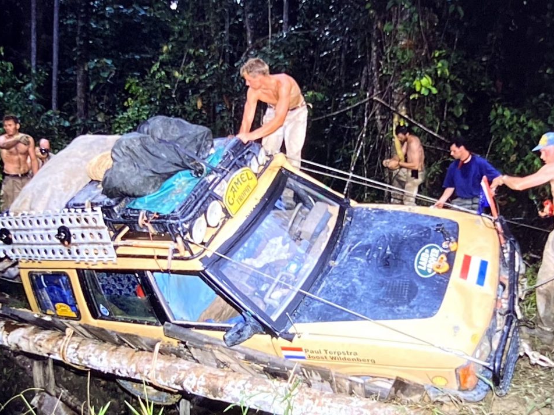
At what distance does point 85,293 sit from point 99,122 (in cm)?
1033

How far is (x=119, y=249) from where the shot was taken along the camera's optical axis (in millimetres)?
3922

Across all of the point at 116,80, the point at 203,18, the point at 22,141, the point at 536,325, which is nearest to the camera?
the point at 536,325

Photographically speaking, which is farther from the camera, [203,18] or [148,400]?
[203,18]

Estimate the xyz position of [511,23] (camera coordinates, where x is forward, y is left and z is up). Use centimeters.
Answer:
(823, -360, 283)

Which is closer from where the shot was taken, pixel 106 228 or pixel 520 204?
pixel 106 228

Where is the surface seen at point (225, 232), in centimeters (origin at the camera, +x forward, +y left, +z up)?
(377, 36, -17)

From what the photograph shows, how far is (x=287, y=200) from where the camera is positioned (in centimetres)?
434

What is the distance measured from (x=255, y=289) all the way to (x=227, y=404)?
4.43 feet

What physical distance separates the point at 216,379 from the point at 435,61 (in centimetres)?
572

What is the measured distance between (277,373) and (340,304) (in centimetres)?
62

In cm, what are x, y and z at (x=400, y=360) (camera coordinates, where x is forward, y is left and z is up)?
(319, -73, -91)

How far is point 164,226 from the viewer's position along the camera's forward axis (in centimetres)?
361

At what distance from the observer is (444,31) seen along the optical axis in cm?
780

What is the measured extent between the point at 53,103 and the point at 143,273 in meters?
11.5

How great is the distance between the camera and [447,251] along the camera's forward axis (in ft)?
12.6

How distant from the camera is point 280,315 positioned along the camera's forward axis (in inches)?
139

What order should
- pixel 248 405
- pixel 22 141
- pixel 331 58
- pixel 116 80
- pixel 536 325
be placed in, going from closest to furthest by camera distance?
pixel 248 405 → pixel 536 325 → pixel 22 141 → pixel 331 58 → pixel 116 80

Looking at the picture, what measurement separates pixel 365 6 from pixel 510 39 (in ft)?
7.55

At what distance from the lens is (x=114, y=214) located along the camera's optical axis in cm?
392

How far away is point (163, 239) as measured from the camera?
147 inches

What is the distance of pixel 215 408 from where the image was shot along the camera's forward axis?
469cm
